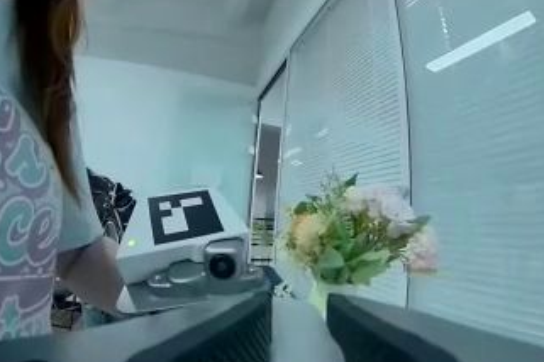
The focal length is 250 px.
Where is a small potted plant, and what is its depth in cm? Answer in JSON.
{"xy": [346, 234], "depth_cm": 31.2}
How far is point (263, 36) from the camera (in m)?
2.679
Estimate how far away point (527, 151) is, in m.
0.418
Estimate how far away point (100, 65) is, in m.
2.175
